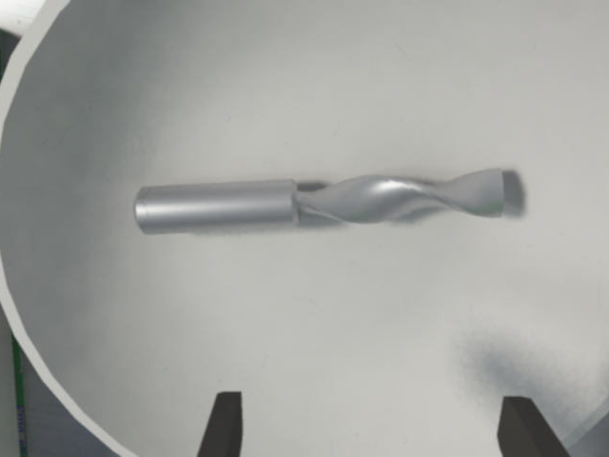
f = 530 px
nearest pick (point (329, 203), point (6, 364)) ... point (329, 203)
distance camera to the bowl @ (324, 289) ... 14.5 cm
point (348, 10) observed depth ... 11.3 cm
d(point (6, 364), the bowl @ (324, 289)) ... 9.9 cm
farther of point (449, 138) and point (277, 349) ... point (277, 349)
